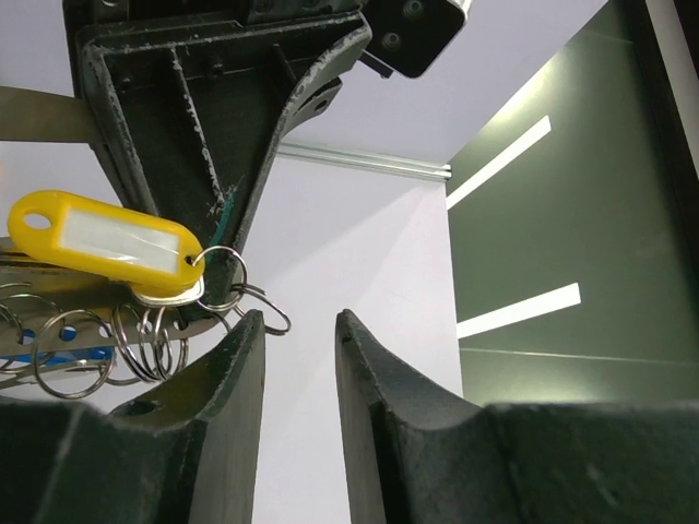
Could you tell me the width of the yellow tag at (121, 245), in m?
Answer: 0.017 meters
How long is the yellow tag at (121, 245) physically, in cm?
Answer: 4.8 centimeters
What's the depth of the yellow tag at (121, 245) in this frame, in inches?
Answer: 4.6 inches
